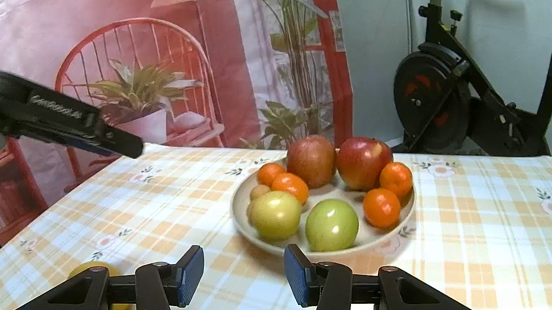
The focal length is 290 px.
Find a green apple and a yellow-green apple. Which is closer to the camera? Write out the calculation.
Green apple: at (331, 225), depth ≈ 22.0 cm
Yellow-green apple: at (276, 215), depth ≈ 24.9 cm
Compare the depths: 22.0 < 24.9
Answer: green apple
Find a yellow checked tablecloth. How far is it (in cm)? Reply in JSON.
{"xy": [188, 207], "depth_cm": 36.9}
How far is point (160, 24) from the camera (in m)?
0.606
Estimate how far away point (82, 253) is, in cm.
32.1
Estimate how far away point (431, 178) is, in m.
0.302
